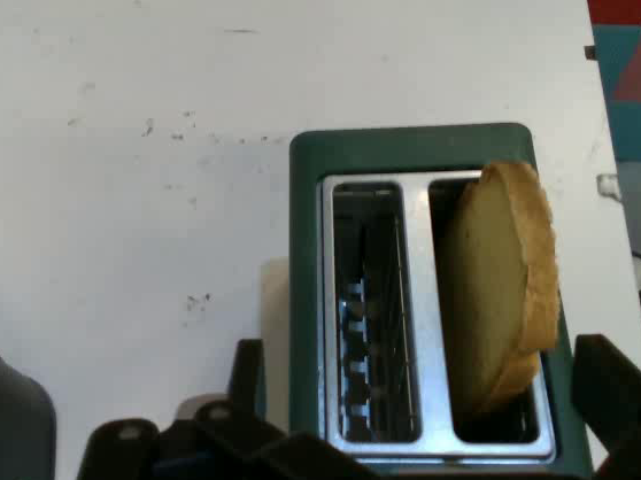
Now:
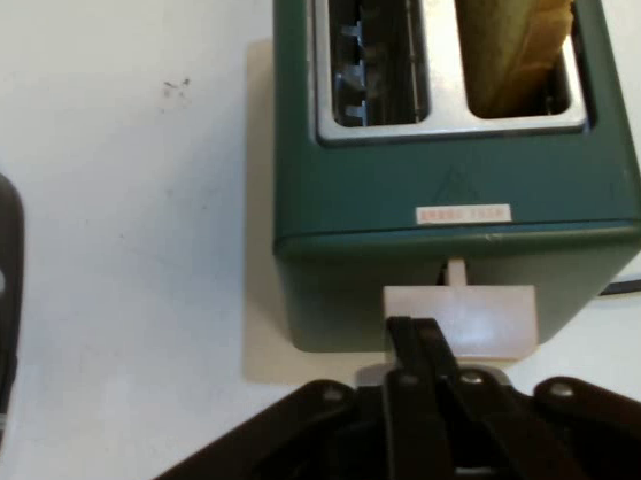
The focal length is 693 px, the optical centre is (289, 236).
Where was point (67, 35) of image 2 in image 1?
[103, 244]
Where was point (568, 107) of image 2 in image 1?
[537, 436]
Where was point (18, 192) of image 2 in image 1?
[50, 397]
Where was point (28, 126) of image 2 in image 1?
[64, 333]
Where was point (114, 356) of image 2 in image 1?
out of view
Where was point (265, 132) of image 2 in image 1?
[277, 349]
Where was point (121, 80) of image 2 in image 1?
[149, 291]
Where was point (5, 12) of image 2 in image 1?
[48, 219]
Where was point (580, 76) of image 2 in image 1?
[548, 404]
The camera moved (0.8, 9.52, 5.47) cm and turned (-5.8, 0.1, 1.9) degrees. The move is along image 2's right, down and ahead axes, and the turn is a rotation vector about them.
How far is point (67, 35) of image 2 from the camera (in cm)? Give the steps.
In image 1: (103, 244)
Lens distortion: small
Without the rotation = (103, 244) rotated by (5.8, -0.1, -1.9) degrees = (100, 180)
Parallax in y = 180 − 35 = 145 px
Pixels from centre = 180 − 236 = -56 px
Depth = (focal length × move down − pixels from centre × move ahead) ÷ parallax = (693 × 9.52 − (-56) × 5.47) ÷ 145 = (6597.36 − (-306.32)) ÷ 145 = 6903.68 ÷ 145 = 47.6 cm
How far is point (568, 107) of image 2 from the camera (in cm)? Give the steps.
In image 1: (537, 436)
Lens distortion: small
Without the rotation = (537, 436) rotated by (5.8, -0.1, -1.9) degrees = (535, 354)
Parallax in y = 354 − 107 = 247 px
Pixels from centre = 354 − 236 = 118 px
Depth = (focal length × move down − pixels from centre × move ahead) ÷ parallax = (693 × 9.52 − 118 × 5.47) ÷ 247 = (6597.36 − 645.46) ÷ 247 = 5951.9 ÷ 247 = 24.1 cm
